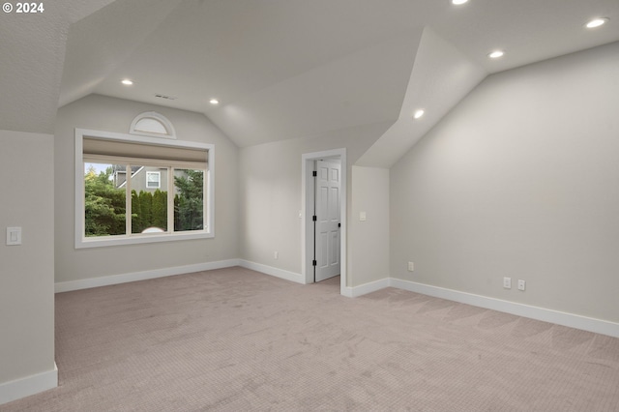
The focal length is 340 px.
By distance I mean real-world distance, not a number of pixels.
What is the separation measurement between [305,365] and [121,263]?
3.96 m

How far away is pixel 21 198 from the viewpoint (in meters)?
2.27

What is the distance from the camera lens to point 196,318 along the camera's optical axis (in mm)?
3820

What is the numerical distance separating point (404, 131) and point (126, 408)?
402cm

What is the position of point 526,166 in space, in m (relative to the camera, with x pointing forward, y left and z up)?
(3.82, -2.46, 0.44)

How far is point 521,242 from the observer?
3.87 metres

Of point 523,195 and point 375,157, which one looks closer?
point 523,195

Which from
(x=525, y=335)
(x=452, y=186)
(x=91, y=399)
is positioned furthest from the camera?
(x=452, y=186)

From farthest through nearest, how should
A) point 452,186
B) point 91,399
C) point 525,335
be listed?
point 452,186, point 525,335, point 91,399

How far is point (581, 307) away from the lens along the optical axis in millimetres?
3471

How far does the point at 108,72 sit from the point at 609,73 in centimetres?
502

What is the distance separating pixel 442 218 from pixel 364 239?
1.10 metres

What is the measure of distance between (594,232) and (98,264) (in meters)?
6.37

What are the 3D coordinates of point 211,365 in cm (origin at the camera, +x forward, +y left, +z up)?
(276, 80, -130)

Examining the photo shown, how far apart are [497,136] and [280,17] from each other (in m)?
2.89

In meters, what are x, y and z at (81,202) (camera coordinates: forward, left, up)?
(4.98, 3.36, 0.05)

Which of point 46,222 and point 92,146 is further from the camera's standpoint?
point 92,146

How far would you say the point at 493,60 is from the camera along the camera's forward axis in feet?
12.0

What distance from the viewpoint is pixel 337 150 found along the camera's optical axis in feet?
15.8

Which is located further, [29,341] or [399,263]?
[399,263]

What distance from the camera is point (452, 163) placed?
14.6ft

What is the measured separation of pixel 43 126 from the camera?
2.24m

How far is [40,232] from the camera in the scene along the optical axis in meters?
2.34
